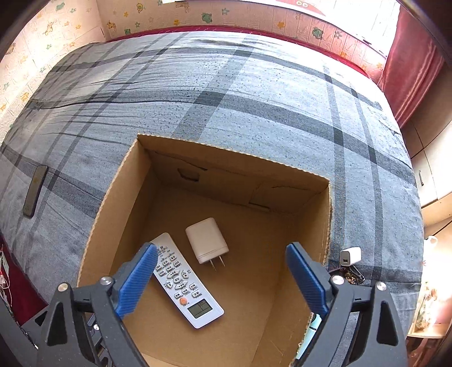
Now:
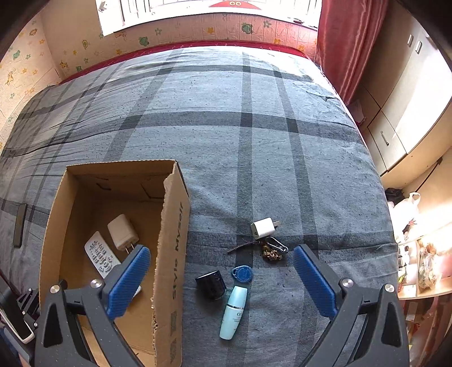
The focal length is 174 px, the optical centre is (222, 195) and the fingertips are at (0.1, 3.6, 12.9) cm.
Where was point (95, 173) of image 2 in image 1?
[189, 157]
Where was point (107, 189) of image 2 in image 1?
[190, 178]
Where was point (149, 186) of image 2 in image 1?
[264, 193]
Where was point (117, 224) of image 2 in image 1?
[203, 230]
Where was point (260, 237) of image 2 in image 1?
[350, 265]
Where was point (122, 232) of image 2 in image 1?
[211, 243]
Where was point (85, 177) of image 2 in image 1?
[165, 157]
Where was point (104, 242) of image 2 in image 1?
[178, 250]
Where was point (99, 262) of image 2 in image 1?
[167, 276]
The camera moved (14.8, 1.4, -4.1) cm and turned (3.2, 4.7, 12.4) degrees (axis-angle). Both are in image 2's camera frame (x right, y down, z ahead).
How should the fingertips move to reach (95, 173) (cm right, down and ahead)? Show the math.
In image 1: (189, 157)
Lens distortion: too large to triangulate
Depth ≈ 22.0 cm
Right of the camera ≈ -20.1 cm
Down from the camera ≈ -3.5 cm
Offset = (right, down, depth) − fingertips = (-20.1, -3.5, 22.0) − (0.1, 3.6, 12.9) = (-20.2, -7.1, 9.1) cm
Would the fingertips close on that exact spot? no
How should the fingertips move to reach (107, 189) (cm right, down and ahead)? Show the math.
In image 1: (190, 178)
Lens distortion: too large to triangulate
Depth ≈ 26.4 cm
Right of the camera ≈ -20.9 cm
Down from the camera ≈ -1.2 cm
Offset = (right, down, depth) − fingertips = (-20.9, -1.2, 26.4) − (0.1, 3.6, 12.9) = (-21.0, -4.8, 13.5) cm
Would the fingertips close on that exact spot? no
